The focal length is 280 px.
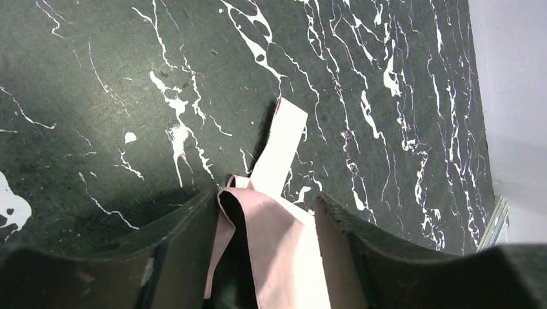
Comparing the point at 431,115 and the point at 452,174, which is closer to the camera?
the point at 431,115

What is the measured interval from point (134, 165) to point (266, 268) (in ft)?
0.28

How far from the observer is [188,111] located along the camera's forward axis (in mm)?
160

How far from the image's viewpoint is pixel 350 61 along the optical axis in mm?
244

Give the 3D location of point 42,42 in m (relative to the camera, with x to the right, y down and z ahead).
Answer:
(-0.097, -0.049, 0.118)

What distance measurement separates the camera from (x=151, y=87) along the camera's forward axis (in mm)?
146

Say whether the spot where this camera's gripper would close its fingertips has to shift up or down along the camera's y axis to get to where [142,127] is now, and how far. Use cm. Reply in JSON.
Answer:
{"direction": "up", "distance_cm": 3.3}

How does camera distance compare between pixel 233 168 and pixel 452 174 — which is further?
pixel 452 174

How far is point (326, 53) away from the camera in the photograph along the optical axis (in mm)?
224

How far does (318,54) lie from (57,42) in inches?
6.59

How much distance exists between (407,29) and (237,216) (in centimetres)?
27.7

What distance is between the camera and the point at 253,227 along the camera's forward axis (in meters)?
0.14

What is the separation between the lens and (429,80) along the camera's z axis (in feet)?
1.11

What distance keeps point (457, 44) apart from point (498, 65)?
117 mm

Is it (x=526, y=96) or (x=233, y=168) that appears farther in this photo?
(x=526, y=96)

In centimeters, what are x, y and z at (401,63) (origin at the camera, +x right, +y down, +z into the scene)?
(14.3, -10.1, 29.7)

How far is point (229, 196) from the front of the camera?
0.16 metres

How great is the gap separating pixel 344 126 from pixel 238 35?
4.82 inches

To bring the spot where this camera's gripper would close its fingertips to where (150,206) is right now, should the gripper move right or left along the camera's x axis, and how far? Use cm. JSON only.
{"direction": "left", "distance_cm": 6.2}

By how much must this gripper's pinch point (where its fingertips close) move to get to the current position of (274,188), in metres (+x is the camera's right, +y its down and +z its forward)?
(0.007, 0.005, 0.052)

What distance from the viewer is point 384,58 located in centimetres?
27.5

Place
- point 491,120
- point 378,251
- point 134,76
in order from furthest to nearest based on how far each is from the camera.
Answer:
1. point 491,120
2. point 134,76
3. point 378,251

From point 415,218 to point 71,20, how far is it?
1.241 ft

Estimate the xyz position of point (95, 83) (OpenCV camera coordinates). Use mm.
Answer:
(-82, -35, 131)

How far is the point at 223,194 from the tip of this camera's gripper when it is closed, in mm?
27

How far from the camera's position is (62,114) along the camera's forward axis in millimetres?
124

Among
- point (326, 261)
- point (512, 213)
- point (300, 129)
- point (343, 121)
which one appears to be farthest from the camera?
point (512, 213)
